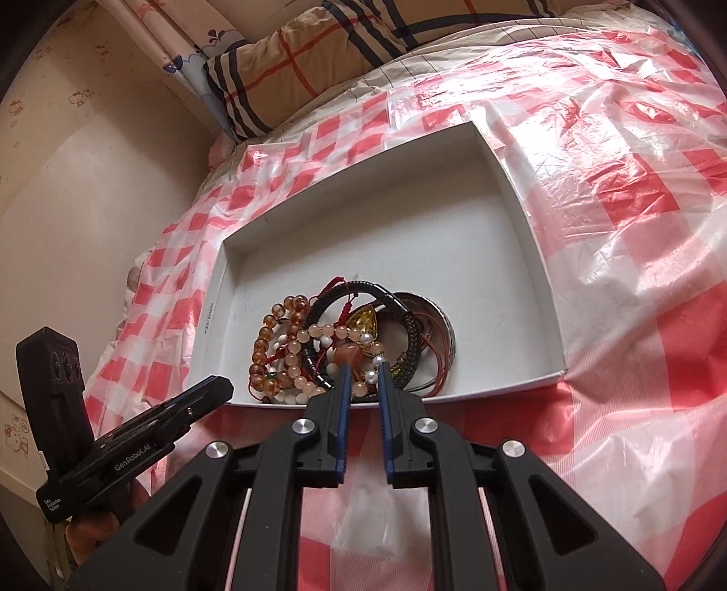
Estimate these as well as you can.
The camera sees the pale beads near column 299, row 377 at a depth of 16.5 centimetres.
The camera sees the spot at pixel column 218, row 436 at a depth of 20.2 centimetres.
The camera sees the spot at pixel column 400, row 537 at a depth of 9.6 centimetres.
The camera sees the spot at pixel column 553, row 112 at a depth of 16.3 centimetres.
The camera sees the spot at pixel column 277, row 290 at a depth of 25.2 centimetres.
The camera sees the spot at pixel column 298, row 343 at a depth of 18.1 centimetres.
